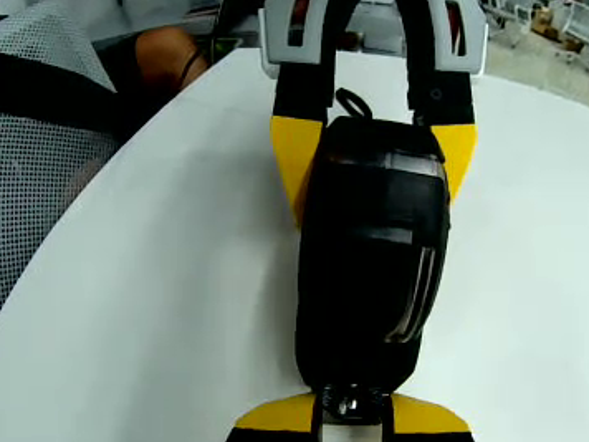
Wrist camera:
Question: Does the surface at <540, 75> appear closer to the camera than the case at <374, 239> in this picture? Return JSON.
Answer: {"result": false}

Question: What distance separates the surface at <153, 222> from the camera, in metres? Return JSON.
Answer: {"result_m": 0.206}

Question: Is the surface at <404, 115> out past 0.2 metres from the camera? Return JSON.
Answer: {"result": true}

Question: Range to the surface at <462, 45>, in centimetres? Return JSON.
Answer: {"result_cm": 12.1}

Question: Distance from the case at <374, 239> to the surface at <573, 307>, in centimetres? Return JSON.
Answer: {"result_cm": 15.2}

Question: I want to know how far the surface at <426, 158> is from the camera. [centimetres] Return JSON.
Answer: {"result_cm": 9.7}

